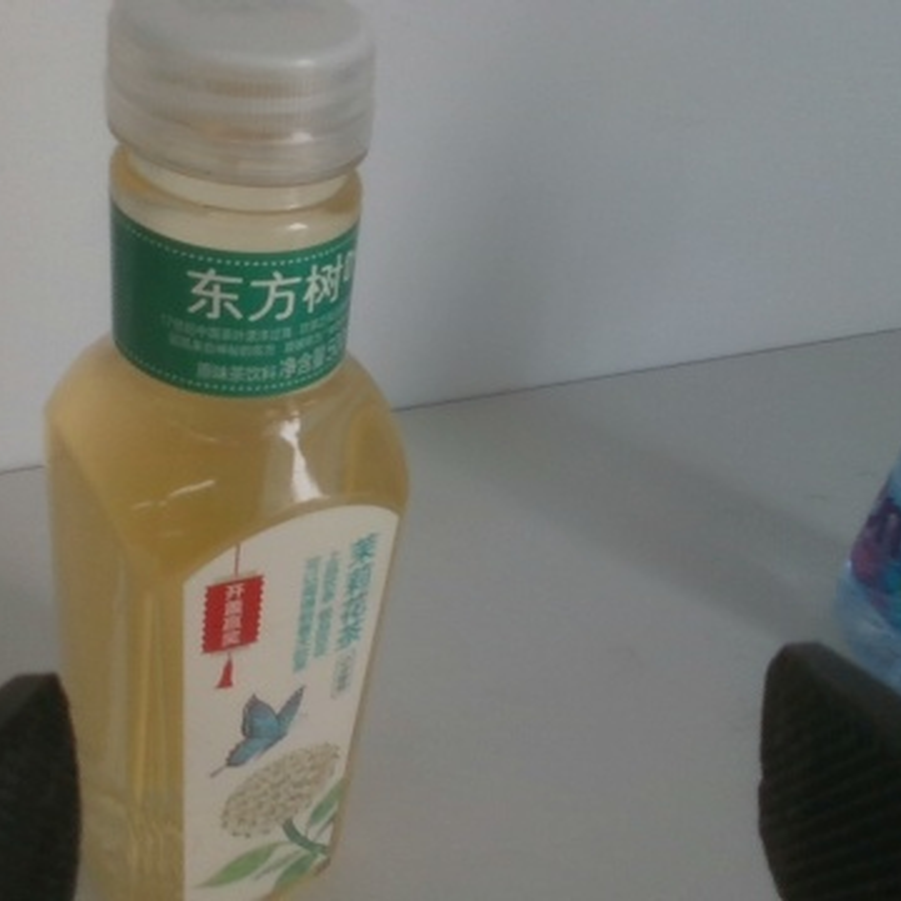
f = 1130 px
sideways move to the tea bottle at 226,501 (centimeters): left by 3.3
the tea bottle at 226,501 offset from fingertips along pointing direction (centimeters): 8.4
